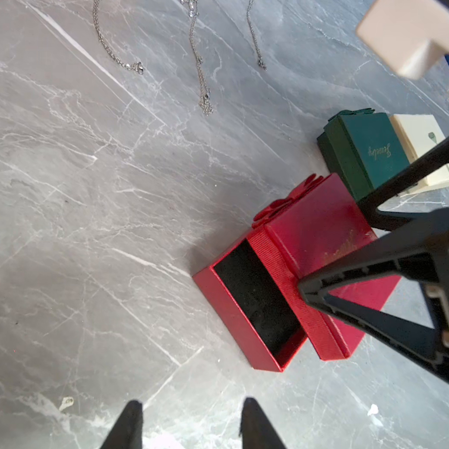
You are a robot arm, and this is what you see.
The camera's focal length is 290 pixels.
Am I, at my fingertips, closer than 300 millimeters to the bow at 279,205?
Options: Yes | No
Yes
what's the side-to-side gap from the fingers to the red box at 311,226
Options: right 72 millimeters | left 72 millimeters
right 72 millimeters
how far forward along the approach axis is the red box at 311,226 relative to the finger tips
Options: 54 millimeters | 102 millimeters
102 millimeters
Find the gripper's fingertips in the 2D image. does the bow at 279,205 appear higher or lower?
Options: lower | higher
higher
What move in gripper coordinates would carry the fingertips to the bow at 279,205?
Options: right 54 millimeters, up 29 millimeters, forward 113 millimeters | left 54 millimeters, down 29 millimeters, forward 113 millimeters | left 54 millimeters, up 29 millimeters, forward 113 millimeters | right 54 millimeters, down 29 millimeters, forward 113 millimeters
right 54 millimeters, up 29 millimeters, forward 113 millimeters
